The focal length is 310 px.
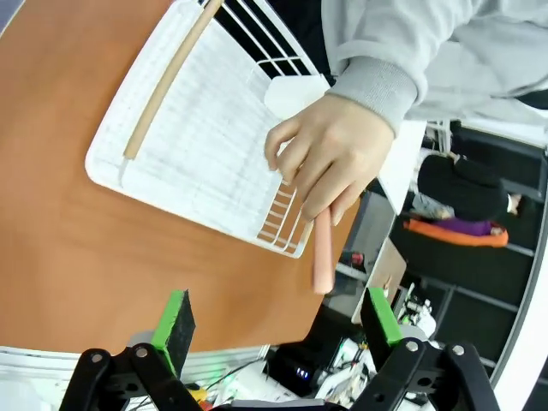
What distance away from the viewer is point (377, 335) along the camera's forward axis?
132 millimetres

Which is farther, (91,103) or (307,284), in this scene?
(307,284)

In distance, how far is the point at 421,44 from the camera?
11.06 inches

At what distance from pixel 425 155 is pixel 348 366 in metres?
1.77

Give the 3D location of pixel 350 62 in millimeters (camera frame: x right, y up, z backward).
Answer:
(84, 160, -303)

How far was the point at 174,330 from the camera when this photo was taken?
129mm

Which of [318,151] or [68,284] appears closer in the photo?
[318,151]

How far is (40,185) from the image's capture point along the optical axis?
32.3 centimetres

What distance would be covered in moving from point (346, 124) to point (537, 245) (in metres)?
4.94

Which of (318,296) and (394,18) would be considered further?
(318,296)

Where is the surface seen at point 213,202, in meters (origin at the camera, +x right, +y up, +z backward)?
(-0.113, 0.015, -0.585)

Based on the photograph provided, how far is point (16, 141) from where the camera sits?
282mm

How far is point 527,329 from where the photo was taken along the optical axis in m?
2.85

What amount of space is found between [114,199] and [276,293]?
0.56m

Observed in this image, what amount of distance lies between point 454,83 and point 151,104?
0.58 m

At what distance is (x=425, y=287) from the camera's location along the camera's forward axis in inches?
161.28

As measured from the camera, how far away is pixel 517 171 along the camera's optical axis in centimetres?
389.8

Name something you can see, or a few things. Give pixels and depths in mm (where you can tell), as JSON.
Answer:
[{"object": "rack", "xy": [188, 145], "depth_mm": 505}, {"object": "table", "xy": [86, 249], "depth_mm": 400}, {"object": "utensil", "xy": [322, 253]}]
